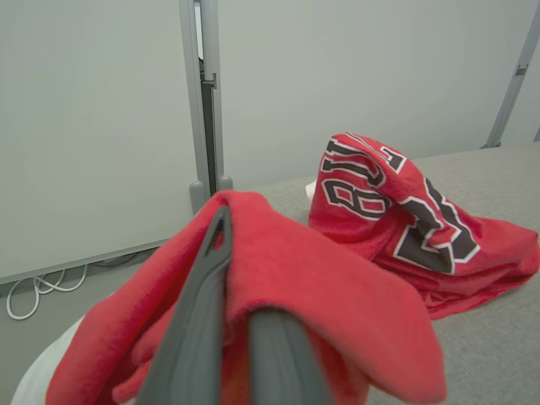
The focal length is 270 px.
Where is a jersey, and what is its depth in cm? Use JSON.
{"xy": [386, 197], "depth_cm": 20.2}
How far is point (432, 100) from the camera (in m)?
0.864
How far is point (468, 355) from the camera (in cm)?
18.4
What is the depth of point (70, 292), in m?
0.723
